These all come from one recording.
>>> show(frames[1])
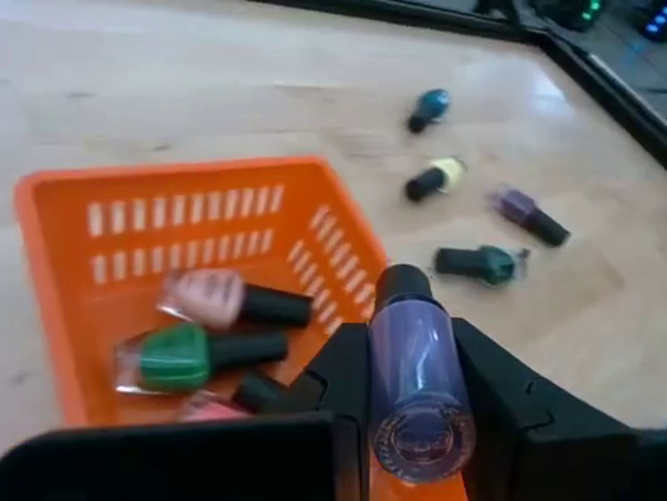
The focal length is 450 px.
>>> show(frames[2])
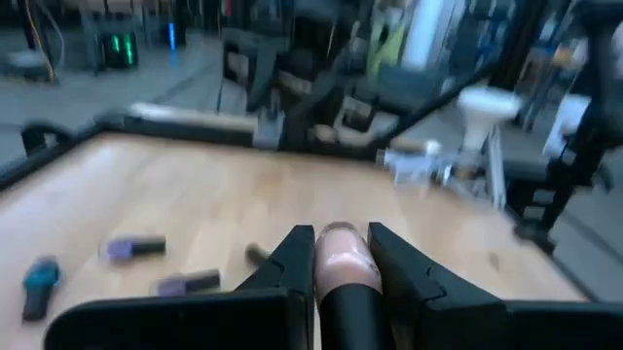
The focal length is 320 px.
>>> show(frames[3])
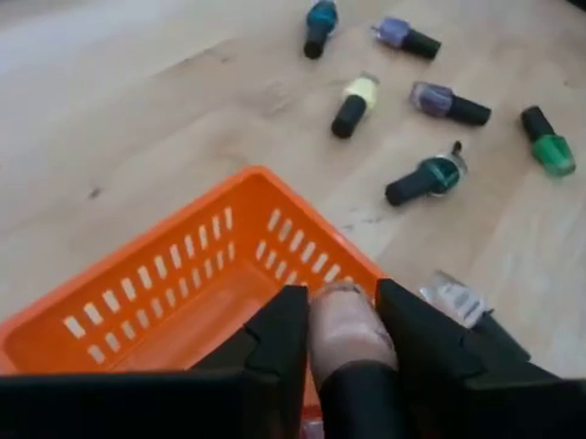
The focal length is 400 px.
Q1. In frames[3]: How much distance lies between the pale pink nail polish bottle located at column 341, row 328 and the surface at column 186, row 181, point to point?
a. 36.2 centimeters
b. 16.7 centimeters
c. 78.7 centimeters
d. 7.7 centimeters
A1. b. 16.7 centimeters

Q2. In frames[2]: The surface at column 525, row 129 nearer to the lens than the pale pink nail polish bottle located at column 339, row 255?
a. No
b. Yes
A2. a. No

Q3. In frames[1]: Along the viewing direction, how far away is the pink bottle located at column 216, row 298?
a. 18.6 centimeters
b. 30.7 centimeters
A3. a. 18.6 centimeters

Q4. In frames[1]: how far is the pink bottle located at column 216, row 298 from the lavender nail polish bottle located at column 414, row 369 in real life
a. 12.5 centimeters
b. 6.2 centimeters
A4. a. 12.5 centimeters

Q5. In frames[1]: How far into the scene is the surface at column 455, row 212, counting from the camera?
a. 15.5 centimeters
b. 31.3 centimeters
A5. b. 31.3 centimeters

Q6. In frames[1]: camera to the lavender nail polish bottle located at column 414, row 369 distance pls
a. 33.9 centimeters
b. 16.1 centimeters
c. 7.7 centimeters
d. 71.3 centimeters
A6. c. 7.7 centimeters

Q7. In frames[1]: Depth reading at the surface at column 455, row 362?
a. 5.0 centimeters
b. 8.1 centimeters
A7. b. 8.1 centimeters

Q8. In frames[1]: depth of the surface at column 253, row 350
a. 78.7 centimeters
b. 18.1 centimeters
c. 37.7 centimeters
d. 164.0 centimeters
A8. b. 18.1 centimeters

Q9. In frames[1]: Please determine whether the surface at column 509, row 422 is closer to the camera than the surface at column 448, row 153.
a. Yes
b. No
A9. a. Yes

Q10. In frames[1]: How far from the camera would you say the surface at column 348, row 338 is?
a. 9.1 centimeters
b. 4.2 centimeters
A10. a. 9.1 centimeters

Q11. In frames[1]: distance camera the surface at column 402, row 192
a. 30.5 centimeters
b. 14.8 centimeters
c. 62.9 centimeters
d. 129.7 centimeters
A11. a. 30.5 centimeters

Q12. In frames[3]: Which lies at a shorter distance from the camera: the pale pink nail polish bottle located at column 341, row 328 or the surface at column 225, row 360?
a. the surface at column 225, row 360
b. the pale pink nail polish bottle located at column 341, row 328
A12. a. the surface at column 225, row 360

